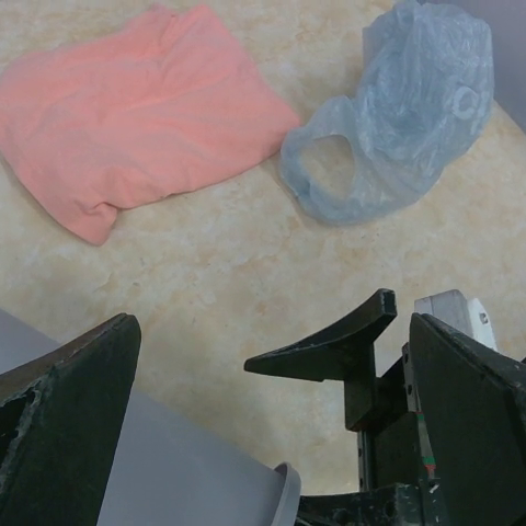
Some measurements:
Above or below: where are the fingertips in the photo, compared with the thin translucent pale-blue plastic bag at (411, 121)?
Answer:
below
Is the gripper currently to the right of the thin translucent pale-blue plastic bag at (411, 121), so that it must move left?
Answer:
no
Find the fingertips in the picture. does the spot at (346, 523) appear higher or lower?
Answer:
lower
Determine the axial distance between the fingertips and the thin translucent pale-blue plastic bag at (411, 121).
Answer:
381 mm
